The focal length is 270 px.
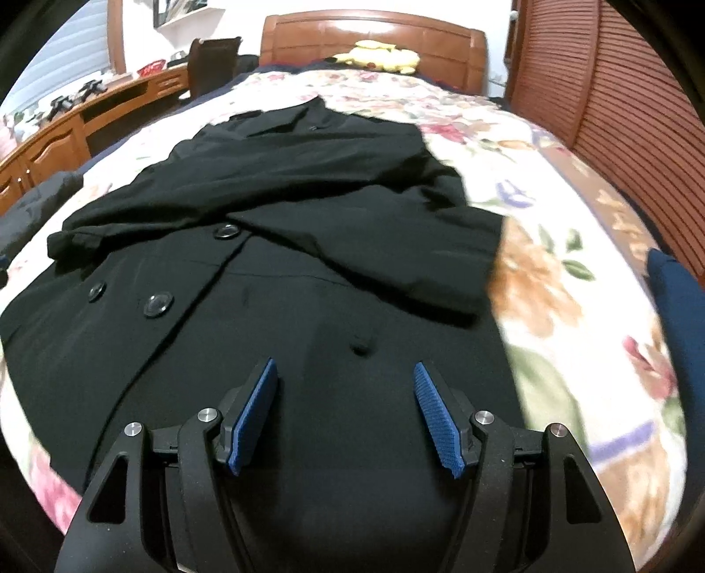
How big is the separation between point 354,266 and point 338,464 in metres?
0.117

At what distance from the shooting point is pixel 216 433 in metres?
0.068

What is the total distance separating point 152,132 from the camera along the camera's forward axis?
0.580 metres

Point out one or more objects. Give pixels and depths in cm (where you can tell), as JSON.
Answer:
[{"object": "blue cushion", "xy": [679, 300]}, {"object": "coat", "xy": [273, 247], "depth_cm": 19.9}]

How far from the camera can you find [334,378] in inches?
5.07

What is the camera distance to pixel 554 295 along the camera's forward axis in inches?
7.65

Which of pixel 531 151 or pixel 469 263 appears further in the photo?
pixel 531 151

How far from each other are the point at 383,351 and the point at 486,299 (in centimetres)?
7.3

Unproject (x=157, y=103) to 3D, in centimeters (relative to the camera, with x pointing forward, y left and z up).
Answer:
(105.4, 115.2, 115.9)

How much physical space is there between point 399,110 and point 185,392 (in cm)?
77.5

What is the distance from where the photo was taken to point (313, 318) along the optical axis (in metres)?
0.156

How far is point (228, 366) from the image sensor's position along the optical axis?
0.419 feet

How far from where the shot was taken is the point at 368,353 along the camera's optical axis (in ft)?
0.465

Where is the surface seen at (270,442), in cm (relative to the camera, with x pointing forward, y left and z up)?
(10.1, 3.2, -6.5)

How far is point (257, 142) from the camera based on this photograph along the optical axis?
291 mm

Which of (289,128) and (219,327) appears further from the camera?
(289,128)

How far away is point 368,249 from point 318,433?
117mm

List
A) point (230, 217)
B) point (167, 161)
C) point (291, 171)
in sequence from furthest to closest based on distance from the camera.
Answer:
1. point (167, 161)
2. point (291, 171)
3. point (230, 217)
